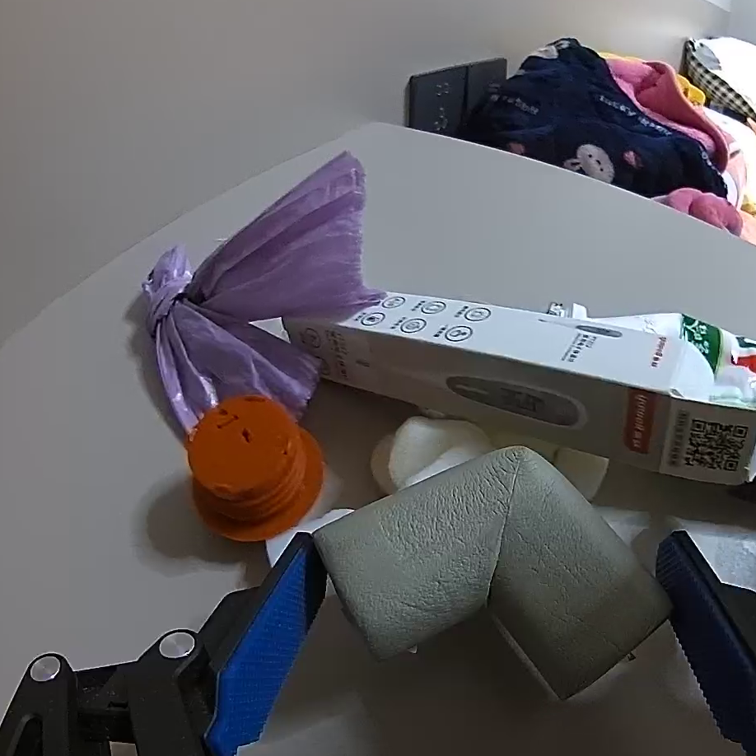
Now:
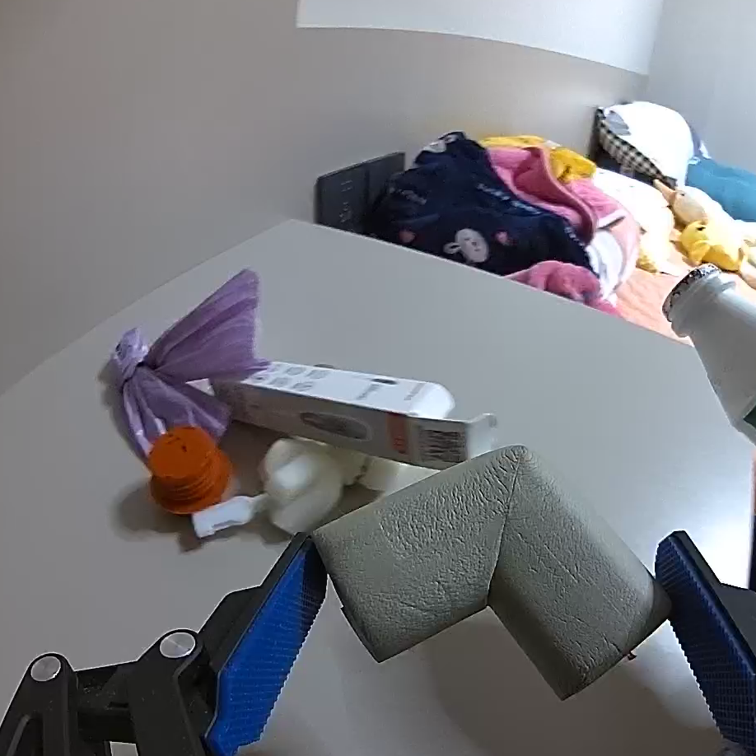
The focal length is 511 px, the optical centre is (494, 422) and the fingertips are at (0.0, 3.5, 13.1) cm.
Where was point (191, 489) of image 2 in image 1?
[263, 502]
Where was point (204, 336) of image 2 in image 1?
[277, 253]
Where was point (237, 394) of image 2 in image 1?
[332, 343]
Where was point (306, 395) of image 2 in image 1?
[458, 348]
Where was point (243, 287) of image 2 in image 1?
[340, 179]
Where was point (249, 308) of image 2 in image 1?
[351, 209]
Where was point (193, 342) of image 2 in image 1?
[260, 261]
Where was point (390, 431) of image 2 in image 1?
[616, 411]
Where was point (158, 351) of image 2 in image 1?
[206, 276]
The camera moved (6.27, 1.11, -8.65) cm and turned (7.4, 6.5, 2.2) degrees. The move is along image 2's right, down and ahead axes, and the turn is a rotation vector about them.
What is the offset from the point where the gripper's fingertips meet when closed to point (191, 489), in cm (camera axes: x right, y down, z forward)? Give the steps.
In image 1: (263, 502)
Lens distortion: noticeable, but triangulation still works here
With the camera's turn undone = (263, 502) rotated by (-7.4, -6.5, -2.2) degrees = (185, 590)
Shift in y = 590 - 489 = 101 px
Pixels from centre = 590 - 422 = 168 px
Depth = (focal length * move down - pixels from centre * move ahead) / shift = (511 * 1.11 - 168 * (-8.65)) / 101 = (567.21 - (-1453.2)) / 101 = 2020.41 / 101 = 20.0 cm
Right of the camera ~ -13.7 cm
Down from the camera ~ 3.0 cm
From the fingertips = (right, down, depth) - fingertips = (-13.7, 3.0, 20.0) - (0.0, 3.5, 13.1) = (-13.7, -0.5, 6.9) cm
Would the fingertips close on that exact spot? no
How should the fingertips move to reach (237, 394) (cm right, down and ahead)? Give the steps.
In image 1: (332, 343)
Lens distortion: too large to triangulate
Depth by eye ~ 25.0 cm
Right of the camera ~ -13.8 cm
Down from the camera ~ -1.5 cm
From the fingertips = (right, down, depth) - fingertips = (-13.8, -1.5, 25.0) - (0.0, 3.5, 13.1) = (-13.8, -5.0, 11.9) cm
Would the fingertips close on that exact spot? no
